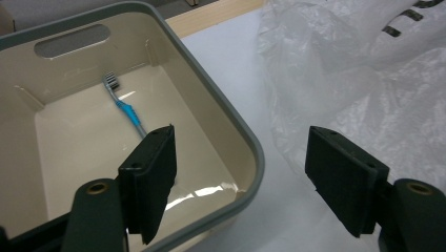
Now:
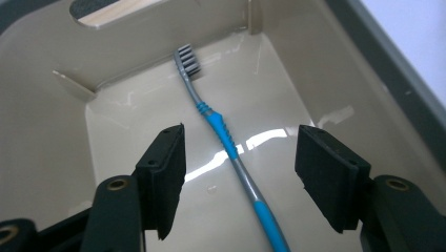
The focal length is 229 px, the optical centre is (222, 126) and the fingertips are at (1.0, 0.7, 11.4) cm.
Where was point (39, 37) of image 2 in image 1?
[10, 62]
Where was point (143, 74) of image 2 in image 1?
[81, 92]
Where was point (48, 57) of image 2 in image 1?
[14, 75]
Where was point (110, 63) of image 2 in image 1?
[58, 83]
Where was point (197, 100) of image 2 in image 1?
[116, 99]
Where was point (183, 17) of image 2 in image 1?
[107, 55]
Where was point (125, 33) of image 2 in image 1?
[70, 63]
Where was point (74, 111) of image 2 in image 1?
[27, 118]
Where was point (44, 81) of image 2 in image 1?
[7, 92]
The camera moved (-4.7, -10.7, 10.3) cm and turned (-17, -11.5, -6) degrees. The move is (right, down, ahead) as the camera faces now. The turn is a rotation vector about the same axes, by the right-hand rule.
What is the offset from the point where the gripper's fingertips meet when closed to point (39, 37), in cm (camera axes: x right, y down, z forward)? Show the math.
In image 1: (10, 62)
Lens distortion: small
Corrected for the turn = (10, 62) rotated by (17, 11.5, 6) degrees = (71, -24)
Parallax in y = -24 - 37 = -61 px
Pixels from centre = -24 - 126 = -150 px
Depth = (focal length * move down - pixels from centre * move ahead) / parallax = (229 * (-10.7) - (-150) * 10.3) / (-61) = (-2450.3 - (-1545)) / (-61) = -905.3 / (-61) = 14.8 cm
Right of the camera ≈ -12.0 cm
Down from the camera ≈ -5.9 cm
Offset = (right, down, depth) - fingertips = (-12.0, -5.9, 14.8) - (1.0, 0.7, 11.4) = (-13.0, -6.6, 3.4) cm
If I closed now, would that point be between the fingertips? no
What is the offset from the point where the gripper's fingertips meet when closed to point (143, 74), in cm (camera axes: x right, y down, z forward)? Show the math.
In image 1: (81, 92)
Lens distortion: small
Corrected for the turn = (81, 92) rotated by (17, 11.5, 6) degrees = (136, 11)
Parallax in y = 11 - 74 = -63 px
Pixels from centre = 11 - 126 = -115 px
Depth = (focal length * move down - pixels from centre * move ahead) / parallax = (229 * (-10.7) - (-115) * 10.3) / (-63) = (-2450.3 - (-1184.5)) / (-63) = -1265.8 / (-63) = 20.1 cm
Right of the camera = (x - centre x) * depth / focal length = (143 - 222) * 20.1 / 229 = -6.9 cm
Down from the camera = (y - centre y) * depth / focal length = (74 - 126) * 20.1 / 229 = -4.6 cm
Offset = (right, down, depth) - fingertips = (-6.9, -4.6, 20.1) - (1.0, 0.7, 11.4) = (-7.9, -5.3, 8.7) cm
If I closed now, would that point be between the fingertips? no
